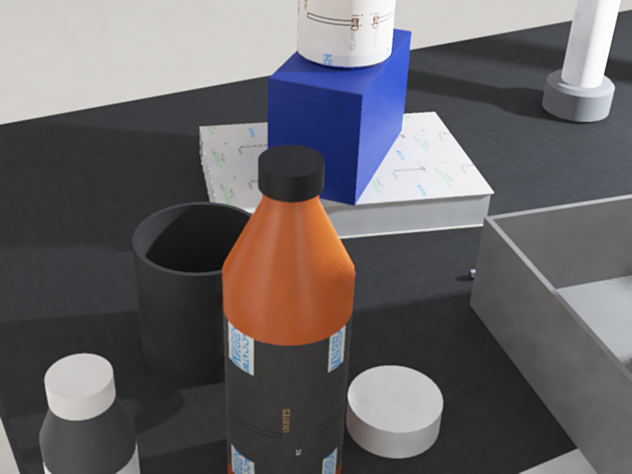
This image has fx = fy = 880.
How far off is the bottle at (x=86, y=420) from whoever took this picture? Answer in a sentence.
=> The bottle at (x=86, y=420) sits about 15.6 in away.
In terms of distance from the camera, does the point at (x=379, y=449) exceed the box at (x=341, y=115)?
=> No
what's the real distance the box at (x=341, y=115) to the bottle at (x=86, y=420)
Answer in a sentence.
=> I'd say 13.0 in.
